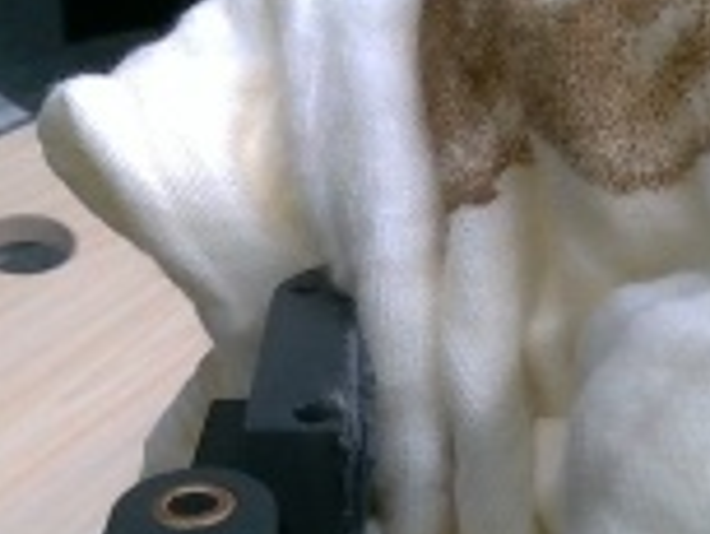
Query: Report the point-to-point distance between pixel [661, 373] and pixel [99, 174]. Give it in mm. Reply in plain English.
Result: Just about 62mm.
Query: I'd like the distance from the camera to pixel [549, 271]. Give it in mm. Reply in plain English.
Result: 86mm.
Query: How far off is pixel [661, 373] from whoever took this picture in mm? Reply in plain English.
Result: About 71mm from the camera.
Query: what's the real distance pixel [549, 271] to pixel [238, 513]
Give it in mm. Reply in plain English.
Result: Just about 34mm.
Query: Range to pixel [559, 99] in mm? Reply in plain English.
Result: That's 81mm.
